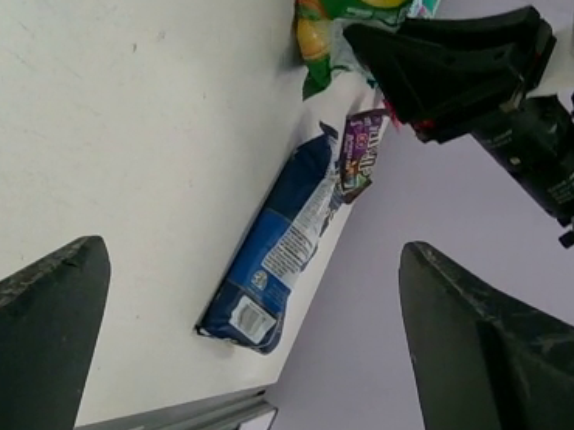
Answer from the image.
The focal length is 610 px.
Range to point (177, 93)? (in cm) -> Roughly 31.0 cm
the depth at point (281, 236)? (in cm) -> Roughly 49.8 cm
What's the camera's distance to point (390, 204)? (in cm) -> Roughly 94.6 cm
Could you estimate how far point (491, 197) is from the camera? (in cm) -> Roughly 92.6 cm
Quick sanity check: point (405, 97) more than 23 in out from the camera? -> Nope
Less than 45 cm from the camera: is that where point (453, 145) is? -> Nope
